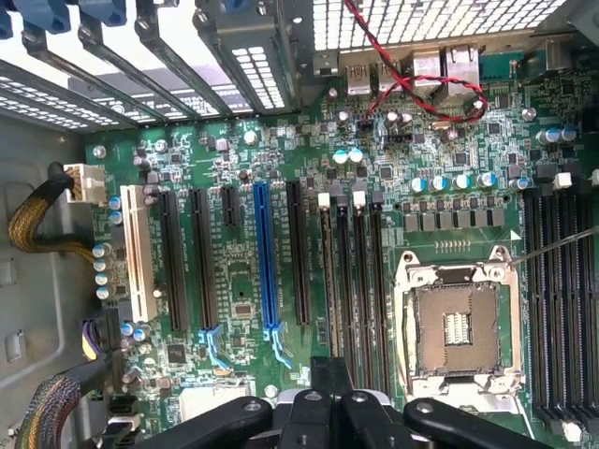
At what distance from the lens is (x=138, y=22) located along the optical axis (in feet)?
0.406

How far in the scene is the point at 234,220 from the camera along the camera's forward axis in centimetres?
22.8

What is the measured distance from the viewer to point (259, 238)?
229 mm

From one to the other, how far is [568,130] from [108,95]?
0.833 ft

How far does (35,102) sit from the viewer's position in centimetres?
17.6

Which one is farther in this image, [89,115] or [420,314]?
[420,314]

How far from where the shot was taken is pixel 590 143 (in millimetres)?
220

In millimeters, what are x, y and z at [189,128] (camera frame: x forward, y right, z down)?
(236, -70, -65)

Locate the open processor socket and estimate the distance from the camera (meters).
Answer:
(459, 328), 0.230 meters

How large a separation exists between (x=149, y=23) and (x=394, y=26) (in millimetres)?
110

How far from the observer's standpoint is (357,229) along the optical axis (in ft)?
0.748

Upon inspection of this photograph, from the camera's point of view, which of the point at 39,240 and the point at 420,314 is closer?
the point at 39,240

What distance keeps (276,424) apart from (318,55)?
0.575 ft

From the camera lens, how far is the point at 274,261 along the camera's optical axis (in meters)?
0.233

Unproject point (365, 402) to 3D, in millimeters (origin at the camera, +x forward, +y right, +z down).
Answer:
(104, 19, 49)

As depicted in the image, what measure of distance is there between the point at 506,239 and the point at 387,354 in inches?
4.05

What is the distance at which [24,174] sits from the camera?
20.1cm

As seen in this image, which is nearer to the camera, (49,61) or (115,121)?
(49,61)
